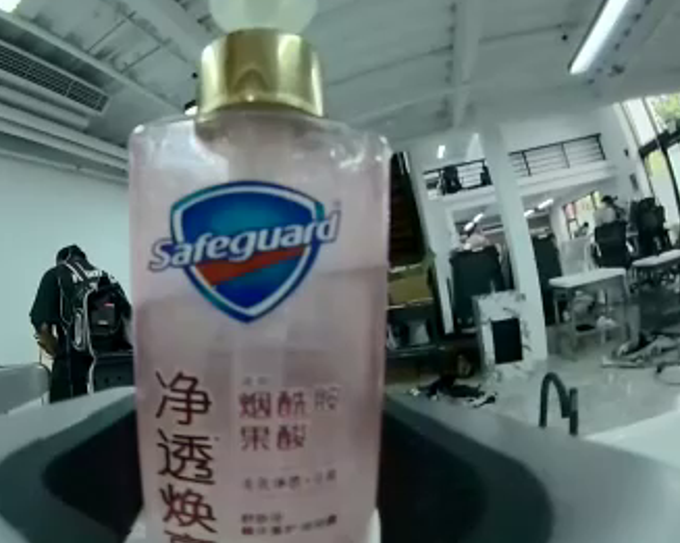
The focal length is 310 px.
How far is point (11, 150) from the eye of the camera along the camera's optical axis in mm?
1368

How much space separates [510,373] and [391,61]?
2.978 meters

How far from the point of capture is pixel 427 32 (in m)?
1.993

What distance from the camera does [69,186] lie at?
195.0 centimetres

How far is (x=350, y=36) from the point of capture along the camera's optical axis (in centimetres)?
189.8

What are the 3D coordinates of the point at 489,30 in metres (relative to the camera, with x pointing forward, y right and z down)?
(2.045, 1.285, -1.828)

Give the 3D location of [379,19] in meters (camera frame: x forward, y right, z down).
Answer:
(1.792, 0.352, -1.690)

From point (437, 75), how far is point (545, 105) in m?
1.592

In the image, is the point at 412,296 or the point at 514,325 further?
the point at 412,296

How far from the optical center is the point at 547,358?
320.0 cm

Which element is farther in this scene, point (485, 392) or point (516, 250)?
point (516, 250)

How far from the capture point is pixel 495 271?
11.751ft

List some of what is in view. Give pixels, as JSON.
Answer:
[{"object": "pink Safeguard pump bottle", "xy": [260, 325]}]

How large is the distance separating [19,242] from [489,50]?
13.526 feet

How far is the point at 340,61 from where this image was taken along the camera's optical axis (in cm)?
216.2

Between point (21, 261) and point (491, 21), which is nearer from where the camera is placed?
point (21, 261)

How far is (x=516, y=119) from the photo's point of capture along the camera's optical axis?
10.686 ft

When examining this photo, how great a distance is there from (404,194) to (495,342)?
106.02 inches
